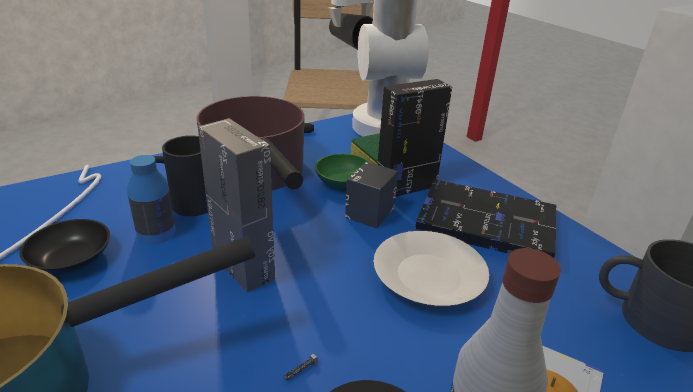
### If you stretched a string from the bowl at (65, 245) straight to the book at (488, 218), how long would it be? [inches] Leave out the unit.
22.5

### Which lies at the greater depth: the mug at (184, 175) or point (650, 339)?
mug at (184, 175)

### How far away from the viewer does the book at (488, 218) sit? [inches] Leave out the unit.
28.5

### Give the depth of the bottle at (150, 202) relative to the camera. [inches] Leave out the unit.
25.0

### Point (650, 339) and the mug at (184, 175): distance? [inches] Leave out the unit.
23.6

